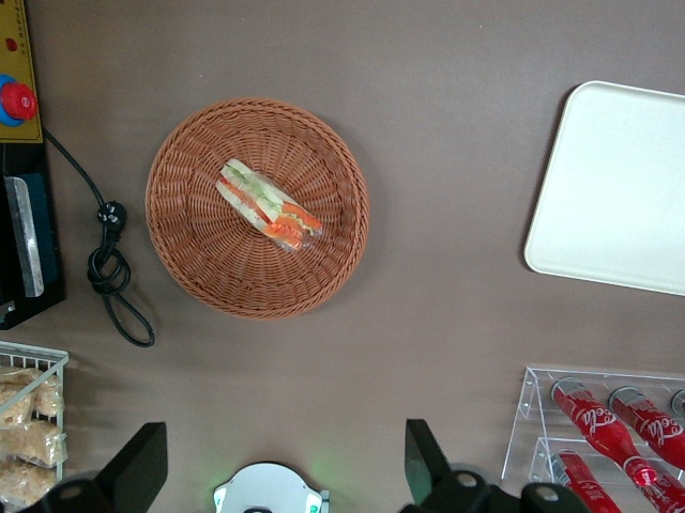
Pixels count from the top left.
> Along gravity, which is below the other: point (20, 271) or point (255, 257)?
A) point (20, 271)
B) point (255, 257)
B) point (255, 257)
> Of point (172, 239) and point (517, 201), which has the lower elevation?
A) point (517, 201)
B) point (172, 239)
A) point (517, 201)
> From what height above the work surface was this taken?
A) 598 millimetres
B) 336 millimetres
A) 598 millimetres
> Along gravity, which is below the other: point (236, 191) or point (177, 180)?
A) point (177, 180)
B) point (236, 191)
A) point (177, 180)
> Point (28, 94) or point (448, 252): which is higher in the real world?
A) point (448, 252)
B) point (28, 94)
B) point (28, 94)
